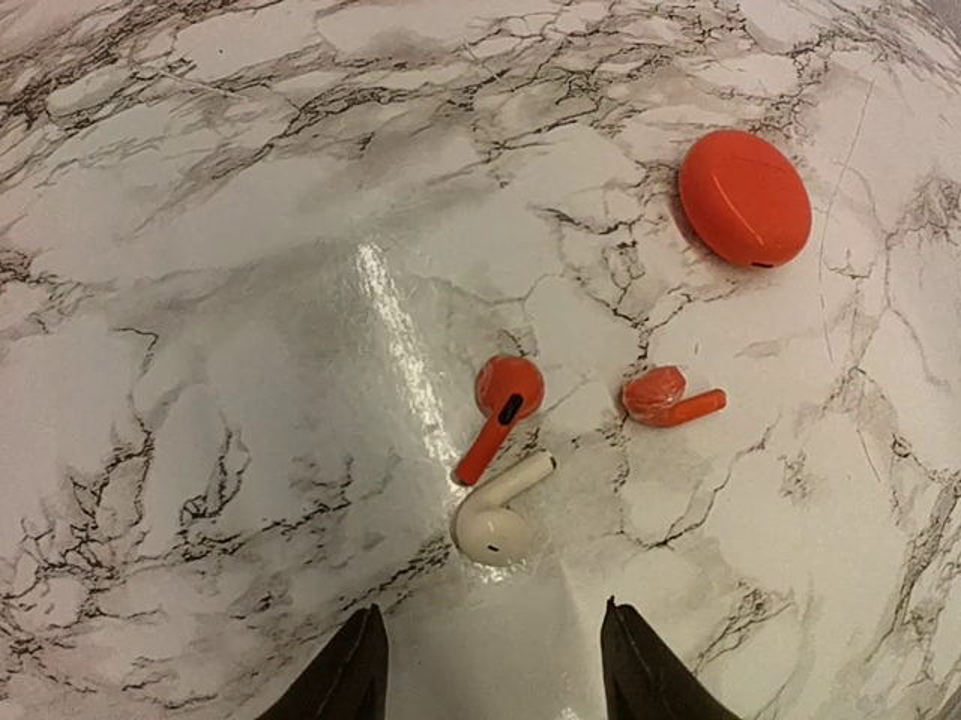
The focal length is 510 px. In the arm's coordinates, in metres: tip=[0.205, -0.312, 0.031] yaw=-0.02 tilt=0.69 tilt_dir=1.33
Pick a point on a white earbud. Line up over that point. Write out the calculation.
White earbud: at (491, 533)
Where the gripper would land: (478, 609)
Gap right in the picture ≈ 0.003 m
Gap up in the picture ≈ 0.020 m
Picture right, in the arm's axes = (cos(yaw), sin(yaw)) = (cos(-0.02), sin(-0.02)) = (1.000, -0.020)
Picture up, in the arm's axes = (-sin(yaw), cos(yaw)) = (0.020, 1.000)
Move = gap right × picture right + gap up × picture up = 0.003 × (1.000, -0.020) + 0.020 × (0.020, 1.000) = (0.003, 0.020) m
Target = tip + move = (0.205, -0.312) + (0.003, 0.020) = (0.208, -0.292) m
Length of the move = √(0.003² + 0.020²) = 0.02022 m
Already lined up (within 0.02 m)? 0.02022 ≥ 0.02, so no
